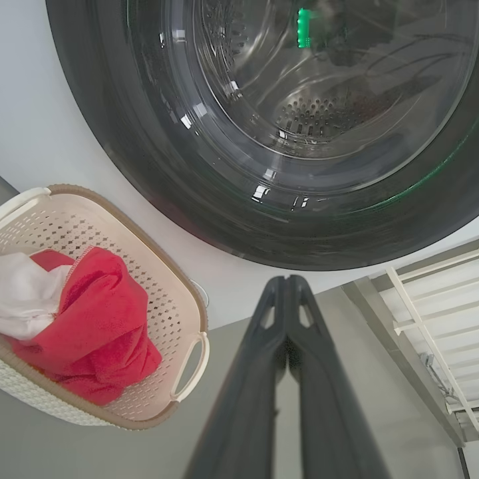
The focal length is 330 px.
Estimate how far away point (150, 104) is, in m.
0.368
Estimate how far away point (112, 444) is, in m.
0.483
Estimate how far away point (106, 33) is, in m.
0.322
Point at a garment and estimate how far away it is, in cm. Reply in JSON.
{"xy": [21, 285], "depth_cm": 37.0}
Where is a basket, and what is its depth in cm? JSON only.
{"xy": [60, 217], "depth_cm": 40.2}
